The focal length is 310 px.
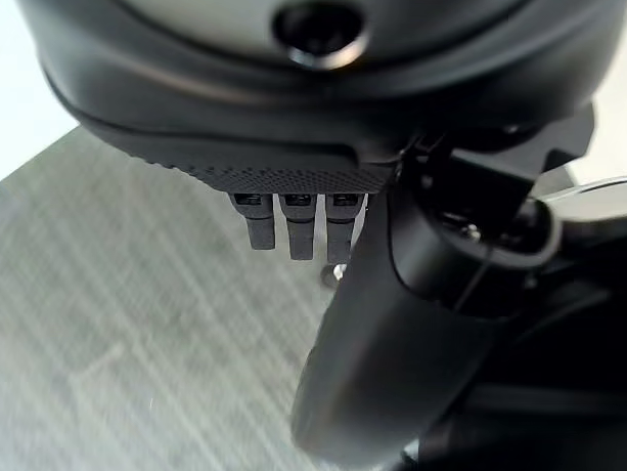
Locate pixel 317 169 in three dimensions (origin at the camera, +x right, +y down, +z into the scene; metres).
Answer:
(0.001, -0.015, 0.073)

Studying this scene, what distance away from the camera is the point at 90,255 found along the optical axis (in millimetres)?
607

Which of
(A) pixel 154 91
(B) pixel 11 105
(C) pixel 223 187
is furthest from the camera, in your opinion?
(B) pixel 11 105

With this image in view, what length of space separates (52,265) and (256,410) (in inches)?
18.72

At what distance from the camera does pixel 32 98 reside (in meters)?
0.505

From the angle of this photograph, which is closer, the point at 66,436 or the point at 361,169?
the point at 361,169

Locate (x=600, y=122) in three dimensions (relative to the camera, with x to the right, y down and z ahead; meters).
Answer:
(0.435, -0.171, 0.454)

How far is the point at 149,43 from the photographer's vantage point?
0.144ft

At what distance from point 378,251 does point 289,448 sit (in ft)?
2.259

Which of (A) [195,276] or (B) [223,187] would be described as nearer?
(B) [223,187]

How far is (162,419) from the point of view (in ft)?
1.981

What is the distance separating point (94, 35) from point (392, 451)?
0.108 m

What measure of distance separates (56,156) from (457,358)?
771 millimetres

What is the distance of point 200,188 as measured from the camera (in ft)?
2.008

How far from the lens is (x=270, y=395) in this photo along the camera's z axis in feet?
1.985

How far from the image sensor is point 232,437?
0.605 meters

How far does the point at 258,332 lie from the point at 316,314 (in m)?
0.119

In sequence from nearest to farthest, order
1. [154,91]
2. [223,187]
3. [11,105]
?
[154,91], [223,187], [11,105]

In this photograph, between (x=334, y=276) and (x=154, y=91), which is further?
(x=334, y=276)

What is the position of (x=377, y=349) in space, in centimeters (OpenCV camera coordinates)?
(1.5, 2.6, 6.9)

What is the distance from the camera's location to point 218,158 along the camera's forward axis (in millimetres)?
70

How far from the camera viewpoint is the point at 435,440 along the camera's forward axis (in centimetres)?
7.5

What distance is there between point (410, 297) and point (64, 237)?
733 millimetres
